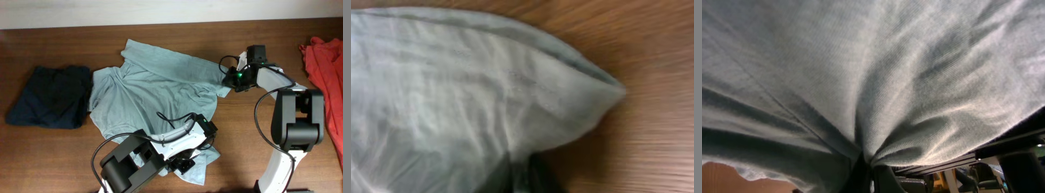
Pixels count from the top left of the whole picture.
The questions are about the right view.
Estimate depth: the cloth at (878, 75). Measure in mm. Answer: 74 mm, roughly.
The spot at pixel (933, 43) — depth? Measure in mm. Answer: Looks like 66 mm.
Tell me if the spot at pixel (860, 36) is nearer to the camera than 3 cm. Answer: No.
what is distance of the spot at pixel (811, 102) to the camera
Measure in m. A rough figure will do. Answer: I'd estimate 0.09 m.
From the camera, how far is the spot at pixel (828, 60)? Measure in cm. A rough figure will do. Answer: Depth: 7 cm.
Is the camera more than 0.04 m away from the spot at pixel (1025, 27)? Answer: Yes.
